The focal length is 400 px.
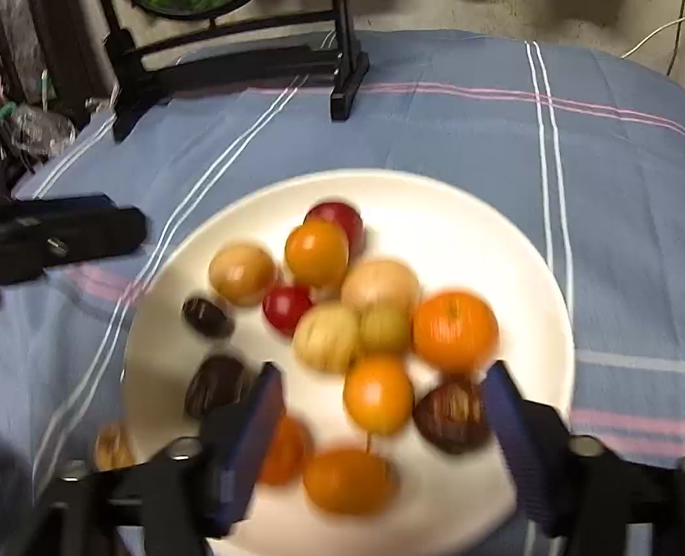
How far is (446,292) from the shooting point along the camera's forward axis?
7.82 inches

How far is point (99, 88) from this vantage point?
1.331 metres

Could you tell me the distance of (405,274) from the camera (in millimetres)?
222

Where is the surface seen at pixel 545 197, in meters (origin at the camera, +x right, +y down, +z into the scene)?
(0.153, -0.061, 0.271)

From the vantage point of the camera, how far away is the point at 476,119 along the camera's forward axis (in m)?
0.347

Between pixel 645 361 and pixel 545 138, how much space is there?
0.220 m

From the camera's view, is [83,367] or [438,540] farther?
[83,367]

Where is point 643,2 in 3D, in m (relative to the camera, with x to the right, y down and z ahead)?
(0.709, -0.677, 0.585)

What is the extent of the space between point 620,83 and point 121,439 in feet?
1.935

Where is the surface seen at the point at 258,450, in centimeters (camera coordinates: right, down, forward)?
(-2.2, 4.4, 9.4)

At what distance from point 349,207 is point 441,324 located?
0.341 feet

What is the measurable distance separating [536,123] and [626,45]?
781 mm

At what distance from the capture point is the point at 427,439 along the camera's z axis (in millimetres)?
175

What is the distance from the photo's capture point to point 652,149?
279 mm

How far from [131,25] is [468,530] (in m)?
1.664

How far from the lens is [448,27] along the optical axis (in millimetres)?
881

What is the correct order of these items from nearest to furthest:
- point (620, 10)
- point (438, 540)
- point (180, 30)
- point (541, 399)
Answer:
point (438, 540) < point (541, 399) < point (620, 10) < point (180, 30)

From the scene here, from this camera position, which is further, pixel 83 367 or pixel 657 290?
pixel 83 367

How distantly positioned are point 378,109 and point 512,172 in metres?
0.173

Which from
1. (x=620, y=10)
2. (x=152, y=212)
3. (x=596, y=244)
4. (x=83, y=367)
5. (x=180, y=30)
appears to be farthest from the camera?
(x=180, y=30)

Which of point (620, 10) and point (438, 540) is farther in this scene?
point (620, 10)

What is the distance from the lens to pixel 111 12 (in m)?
0.404

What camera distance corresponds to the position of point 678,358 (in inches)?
6.78
